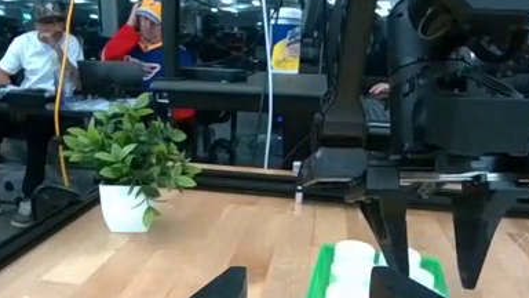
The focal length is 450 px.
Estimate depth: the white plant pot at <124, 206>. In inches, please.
Looks like 22.8 inches.
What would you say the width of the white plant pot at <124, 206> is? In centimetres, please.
About 5.9 centimetres, judging by the image.
